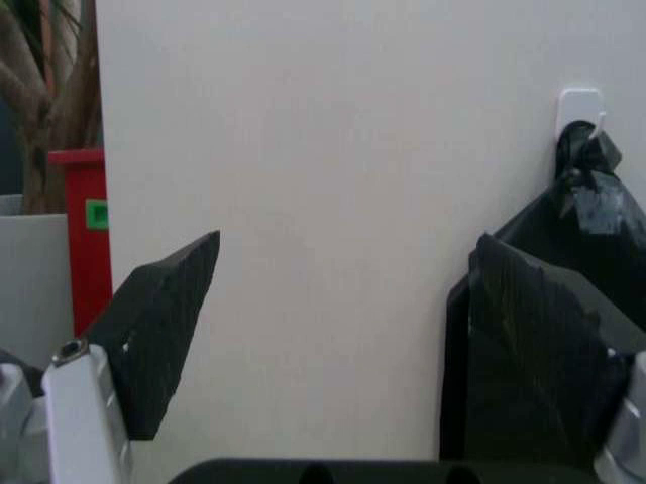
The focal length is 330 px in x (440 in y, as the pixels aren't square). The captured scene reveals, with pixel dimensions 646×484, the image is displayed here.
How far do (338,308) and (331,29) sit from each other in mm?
265

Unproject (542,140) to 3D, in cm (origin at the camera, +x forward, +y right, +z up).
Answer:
(41.6, 28.5, 10.0)

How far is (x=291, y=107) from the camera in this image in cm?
41.0

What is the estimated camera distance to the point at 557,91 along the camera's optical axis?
0.41 m

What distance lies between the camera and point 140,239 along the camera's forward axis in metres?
0.43

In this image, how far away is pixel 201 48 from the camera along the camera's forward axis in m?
0.40

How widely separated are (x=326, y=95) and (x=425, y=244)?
19.3cm

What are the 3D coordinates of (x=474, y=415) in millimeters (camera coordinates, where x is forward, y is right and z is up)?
(421, 200, -167)

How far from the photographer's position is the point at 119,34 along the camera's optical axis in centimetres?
39.7

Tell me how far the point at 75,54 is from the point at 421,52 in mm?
776

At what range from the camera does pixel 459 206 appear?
424mm

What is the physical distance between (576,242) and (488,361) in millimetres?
149

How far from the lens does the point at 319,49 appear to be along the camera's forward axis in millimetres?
403

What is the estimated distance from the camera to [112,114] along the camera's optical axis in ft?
1.34

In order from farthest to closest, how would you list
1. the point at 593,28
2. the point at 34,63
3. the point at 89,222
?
the point at 34,63 → the point at 89,222 → the point at 593,28

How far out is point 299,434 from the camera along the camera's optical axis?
45.4 cm

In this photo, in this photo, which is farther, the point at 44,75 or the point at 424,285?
the point at 44,75

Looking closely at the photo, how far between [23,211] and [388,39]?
80.3 centimetres

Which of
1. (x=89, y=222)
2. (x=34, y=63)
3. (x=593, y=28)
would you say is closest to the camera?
(x=593, y=28)

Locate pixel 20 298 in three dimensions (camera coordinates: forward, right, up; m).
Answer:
(0.584, -0.543, -0.074)

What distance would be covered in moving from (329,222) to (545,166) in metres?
0.28

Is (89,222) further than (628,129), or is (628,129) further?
(89,222)
